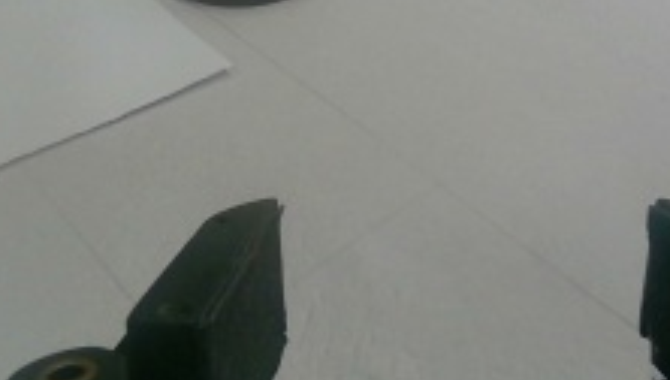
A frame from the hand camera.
Q1. Give me the range from the camera to point (x=354, y=37). [cm] Return JSON.
A1. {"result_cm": 26.0}

Q2. Give me the range from the camera to point (x=73, y=7). [cm] Return JSON.
A2. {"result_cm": 27.6}

Q3. Give me the range from the camera to point (x=396, y=173). [cm] Return JSON.
A3. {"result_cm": 20.6}

Q4. Give me the range from the camera to point (x=653, y=31). [cm] Return JSON.
A4. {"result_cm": 26.1}

Q5. Give me the range from the camera to point (x=55, y=333). [cm] Return JSON.
A5. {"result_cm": 16.9}

